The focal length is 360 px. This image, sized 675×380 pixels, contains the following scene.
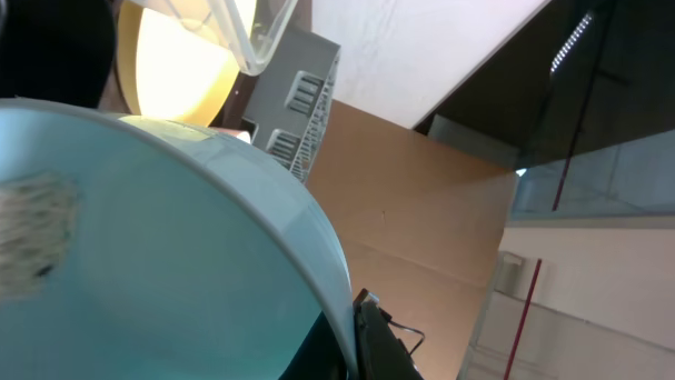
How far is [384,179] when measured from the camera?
117.4 cm

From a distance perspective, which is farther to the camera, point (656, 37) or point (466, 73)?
point (656, 37)

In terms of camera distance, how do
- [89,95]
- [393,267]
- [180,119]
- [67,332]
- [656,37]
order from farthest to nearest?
[656,37] > [393,267] > [180,119] > [89,95] > [67,332]

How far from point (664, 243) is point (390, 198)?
1.558 m

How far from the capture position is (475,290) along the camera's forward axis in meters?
1.167

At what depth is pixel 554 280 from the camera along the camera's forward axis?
2.384 meters

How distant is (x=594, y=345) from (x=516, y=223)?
952 mm

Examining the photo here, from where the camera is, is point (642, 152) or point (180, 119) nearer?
point (180, 119)

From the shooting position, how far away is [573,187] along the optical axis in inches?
88.56

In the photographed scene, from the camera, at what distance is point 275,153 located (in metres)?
0.518

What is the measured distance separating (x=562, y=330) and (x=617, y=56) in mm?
1781

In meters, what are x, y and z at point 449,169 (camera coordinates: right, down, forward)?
(0.374, -0.068, 1.194)

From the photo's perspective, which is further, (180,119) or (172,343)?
(180,119)

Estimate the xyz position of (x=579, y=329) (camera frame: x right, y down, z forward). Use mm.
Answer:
(1507, 868, 2183)

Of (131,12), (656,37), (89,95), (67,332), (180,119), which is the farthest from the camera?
(656,37)

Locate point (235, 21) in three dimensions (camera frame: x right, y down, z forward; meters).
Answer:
(-0.035, -0.058, 0.124)

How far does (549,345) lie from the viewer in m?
2.410

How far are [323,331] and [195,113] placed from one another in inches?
12.68

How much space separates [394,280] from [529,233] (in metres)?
1.899

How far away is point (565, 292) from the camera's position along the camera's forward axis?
2.293 m

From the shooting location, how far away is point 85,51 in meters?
0.162

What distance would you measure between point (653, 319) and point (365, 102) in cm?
189.6

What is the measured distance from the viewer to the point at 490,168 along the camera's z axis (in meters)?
1.205
